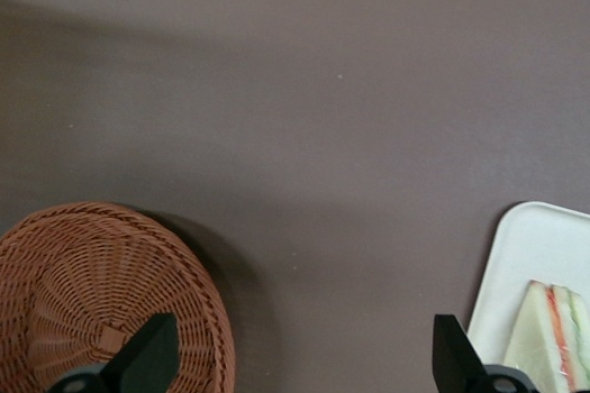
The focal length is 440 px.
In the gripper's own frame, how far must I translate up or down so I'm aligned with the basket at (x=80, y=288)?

Down 10.9 centimetres

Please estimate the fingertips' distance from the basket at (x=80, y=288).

Approx. 39.7 centimetres

